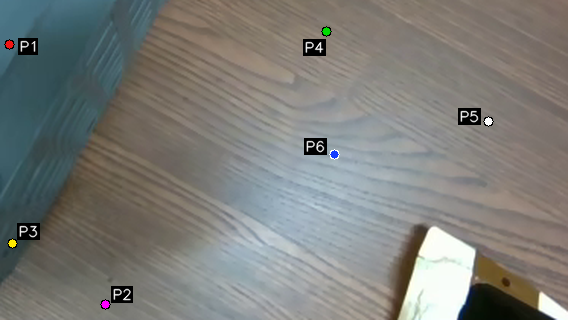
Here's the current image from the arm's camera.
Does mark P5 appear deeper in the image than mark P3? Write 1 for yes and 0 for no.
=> 1
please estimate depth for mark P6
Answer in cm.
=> 42.4
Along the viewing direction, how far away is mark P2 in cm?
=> 38.6
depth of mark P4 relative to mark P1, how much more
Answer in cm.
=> 5.6
